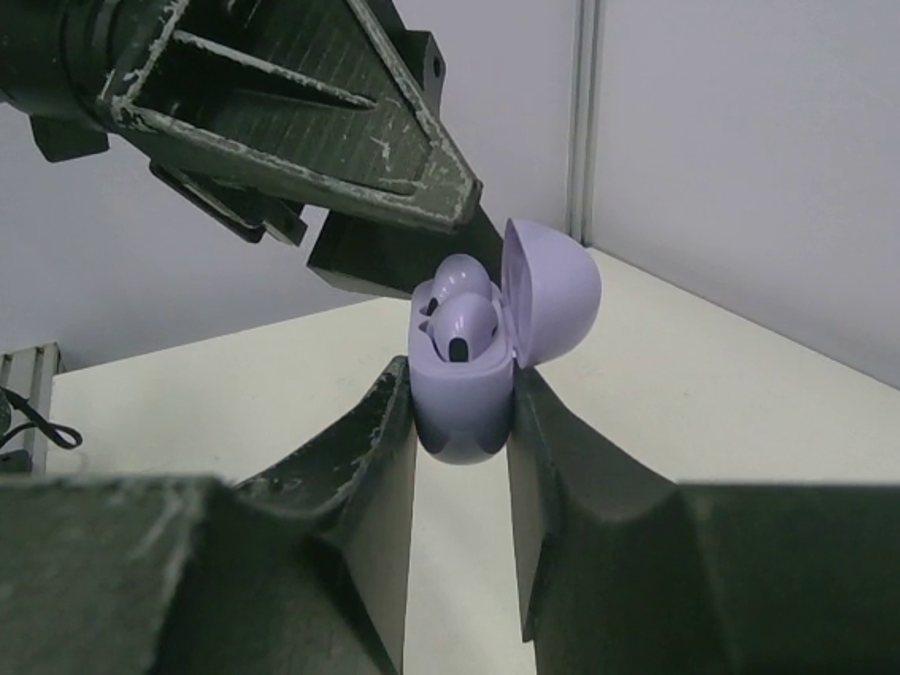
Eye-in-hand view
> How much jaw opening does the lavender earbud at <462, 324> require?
13 mm
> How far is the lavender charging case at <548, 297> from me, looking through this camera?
111 mm
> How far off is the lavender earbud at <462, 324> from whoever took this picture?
115 mm
